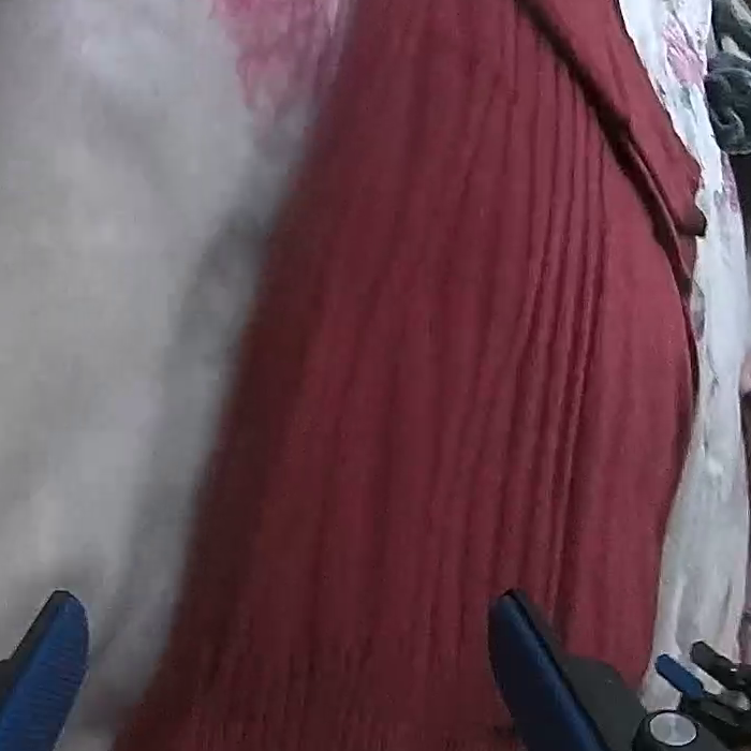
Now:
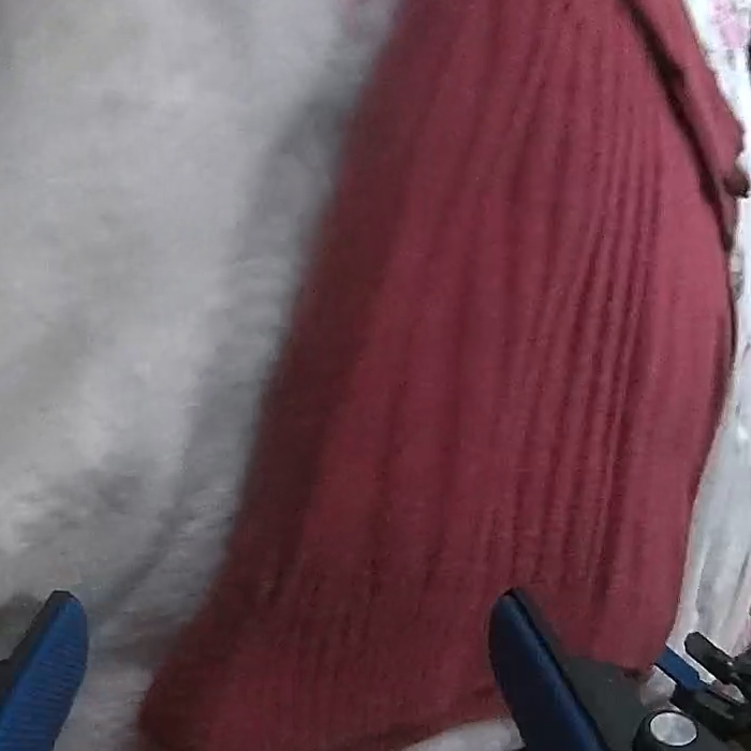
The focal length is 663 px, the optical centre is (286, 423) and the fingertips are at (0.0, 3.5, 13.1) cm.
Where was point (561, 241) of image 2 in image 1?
[499, 313]
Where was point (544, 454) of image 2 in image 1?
[490, 517]
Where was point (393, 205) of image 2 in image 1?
[317, 306]
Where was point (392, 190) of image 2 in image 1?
[315, 292]
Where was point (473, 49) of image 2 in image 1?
[397, 140]
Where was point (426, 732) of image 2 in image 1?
out of view
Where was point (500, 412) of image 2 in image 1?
[439, 484]
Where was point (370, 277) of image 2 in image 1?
[296, 377]
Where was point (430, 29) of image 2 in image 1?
[351, 128]
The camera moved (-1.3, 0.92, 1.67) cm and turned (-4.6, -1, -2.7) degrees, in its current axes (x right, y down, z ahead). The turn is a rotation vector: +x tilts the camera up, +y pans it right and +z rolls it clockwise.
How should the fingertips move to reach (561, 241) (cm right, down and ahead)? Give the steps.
In image 1: (499, 313)
Lens distortion: too large to triangulate
Depth ≈ 21.9 cm
Right of the camera ≈ 10.0 cm
Down from the camera ≈ -6.6 cm
Offset = (right, down, depth) − fingertips = (10.0, -6.6, 21.9) − (0.0, 3.5, 13.1) = (10.0, -10.1, 8.8) cm
Would closing now pinch that exact spot? no
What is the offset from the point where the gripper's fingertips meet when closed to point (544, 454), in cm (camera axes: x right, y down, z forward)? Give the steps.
In image 1: (490, 517)
Lens distortion: too large to triangulate
Depth ≈ 22.5 cm
Right of the camera ≈ 9.3 cm
Down from the camera ≈ 1.1 cm
Offset = (right, down, depth) − fingertips = (9.3, 1.1, 22.5) − (0.0, 3.5, 13.1) = (9.3, -2.4, 9.4) cm
Would closing now pinch that exact spot? no
